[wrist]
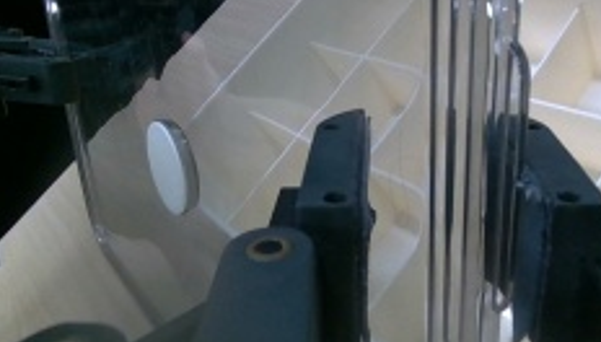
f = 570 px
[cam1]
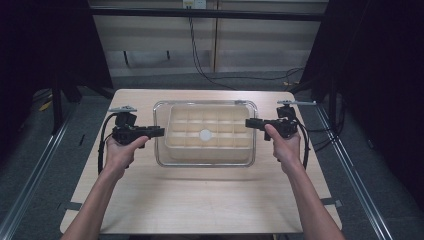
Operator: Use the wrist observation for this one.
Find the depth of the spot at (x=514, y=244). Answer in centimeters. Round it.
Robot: 8 cm
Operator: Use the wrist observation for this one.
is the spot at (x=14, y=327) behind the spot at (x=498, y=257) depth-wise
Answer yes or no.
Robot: yes
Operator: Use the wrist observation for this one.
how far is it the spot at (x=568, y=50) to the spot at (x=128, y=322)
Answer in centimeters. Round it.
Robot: 33 cm
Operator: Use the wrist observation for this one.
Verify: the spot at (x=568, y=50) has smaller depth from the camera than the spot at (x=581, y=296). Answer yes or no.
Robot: no
